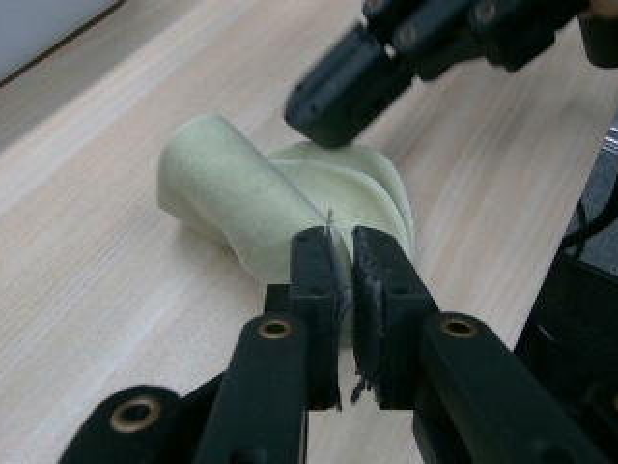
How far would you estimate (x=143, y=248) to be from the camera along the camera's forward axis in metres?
0.163

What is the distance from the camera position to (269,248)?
0.343 feet

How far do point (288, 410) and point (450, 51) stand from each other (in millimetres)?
115

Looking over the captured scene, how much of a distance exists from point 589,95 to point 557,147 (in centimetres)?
4.3

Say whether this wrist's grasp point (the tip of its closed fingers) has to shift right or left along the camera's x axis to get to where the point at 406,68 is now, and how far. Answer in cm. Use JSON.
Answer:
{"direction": "right", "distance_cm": 2.2}

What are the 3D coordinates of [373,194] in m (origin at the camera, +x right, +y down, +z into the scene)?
(0.022, -0.013, 0.140)

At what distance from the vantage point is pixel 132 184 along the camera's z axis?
0.578ft

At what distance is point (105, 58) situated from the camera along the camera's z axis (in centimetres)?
20.9

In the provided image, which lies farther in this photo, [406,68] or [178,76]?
[178,76]

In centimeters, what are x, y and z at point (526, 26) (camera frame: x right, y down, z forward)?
(5.9, -5.6, 11.3)

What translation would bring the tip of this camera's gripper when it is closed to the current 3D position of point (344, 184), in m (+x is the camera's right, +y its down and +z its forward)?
(0.003, -0.023, 0.028)

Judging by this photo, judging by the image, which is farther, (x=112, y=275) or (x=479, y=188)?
(x=479, y=188)

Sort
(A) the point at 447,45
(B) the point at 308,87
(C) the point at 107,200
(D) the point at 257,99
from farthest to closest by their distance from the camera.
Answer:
(D) the point at 257,99
(C) the point at 107,200
(B) the point at 308,87
(A) the point at 447,45

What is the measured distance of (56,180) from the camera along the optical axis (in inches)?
6.90

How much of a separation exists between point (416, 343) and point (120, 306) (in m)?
0.119

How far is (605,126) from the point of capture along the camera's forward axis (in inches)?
7.91

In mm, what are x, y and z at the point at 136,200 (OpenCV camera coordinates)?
(-71, -13, 173)

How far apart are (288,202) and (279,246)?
0.039 feet

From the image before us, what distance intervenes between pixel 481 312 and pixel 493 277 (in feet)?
0.052

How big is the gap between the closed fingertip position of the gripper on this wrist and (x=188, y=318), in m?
0.069

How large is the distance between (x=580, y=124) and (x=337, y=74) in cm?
13.7

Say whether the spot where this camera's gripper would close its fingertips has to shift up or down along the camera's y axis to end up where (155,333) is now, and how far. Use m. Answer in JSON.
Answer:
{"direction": "down", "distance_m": 0.028}

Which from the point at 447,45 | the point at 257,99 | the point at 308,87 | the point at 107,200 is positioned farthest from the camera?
the point at 257,99

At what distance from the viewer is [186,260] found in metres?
0.162

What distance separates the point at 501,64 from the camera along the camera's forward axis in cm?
12.2

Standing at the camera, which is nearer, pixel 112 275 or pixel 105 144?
pixel 112 275

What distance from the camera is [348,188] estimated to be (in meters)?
0.140
